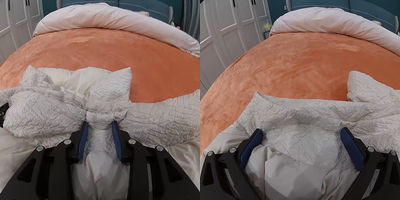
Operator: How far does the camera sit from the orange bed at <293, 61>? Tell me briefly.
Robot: Around 263 mm.
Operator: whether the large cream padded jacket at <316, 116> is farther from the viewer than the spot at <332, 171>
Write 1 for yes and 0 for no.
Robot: 1
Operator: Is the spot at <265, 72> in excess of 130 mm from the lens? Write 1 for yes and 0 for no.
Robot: 1
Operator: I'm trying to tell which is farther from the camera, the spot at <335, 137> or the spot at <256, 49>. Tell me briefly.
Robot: Looks like the spot at <256, 49>.
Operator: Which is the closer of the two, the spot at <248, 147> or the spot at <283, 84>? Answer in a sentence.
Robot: The spot at <248, 147> is nearer the lens.
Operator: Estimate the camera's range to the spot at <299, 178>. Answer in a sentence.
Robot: The camera is 62 mm from the spot at <299, 178>.
